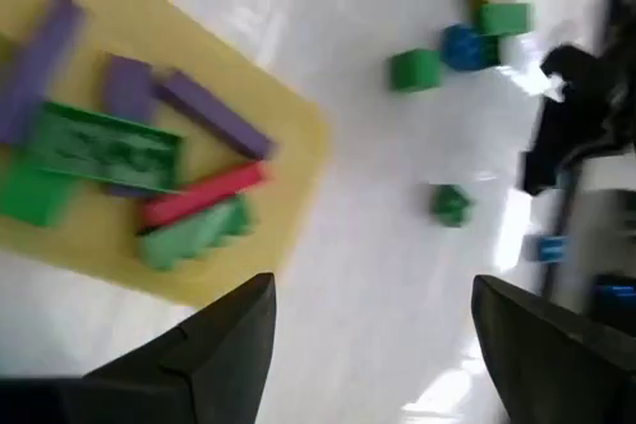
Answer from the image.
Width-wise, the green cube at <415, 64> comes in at 4.4 centimeters.
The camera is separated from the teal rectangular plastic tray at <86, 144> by 20.5 centimeters.
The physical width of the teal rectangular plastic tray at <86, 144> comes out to 3.2 centimeters.
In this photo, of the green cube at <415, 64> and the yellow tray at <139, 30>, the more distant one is the green cube.
